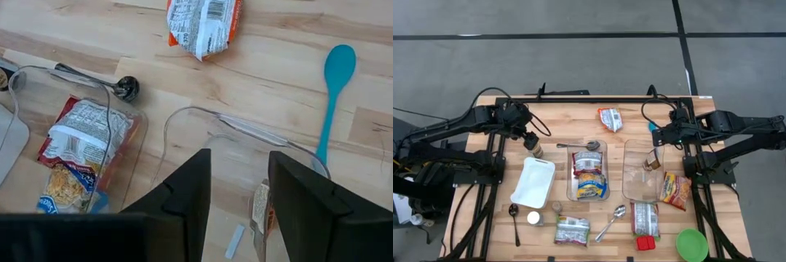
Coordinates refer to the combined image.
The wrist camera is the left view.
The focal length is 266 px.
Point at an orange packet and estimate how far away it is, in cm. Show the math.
Location: (202, 14)
Edges: (165, 10), (236, 24)
Size in pixels = √((236 − 165)² + (24 − 10)²) = 72 px
Actual size ≈ 10.7 cm
Distance from the camera = focal length × actual size / size in pixels = 266 × 10.7 / 72 = 39.5 cm
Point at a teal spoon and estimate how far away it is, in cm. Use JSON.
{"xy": [335, 90], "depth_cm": 33.8}
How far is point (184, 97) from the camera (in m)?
0.40
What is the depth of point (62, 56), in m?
0.48
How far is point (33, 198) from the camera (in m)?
0.43
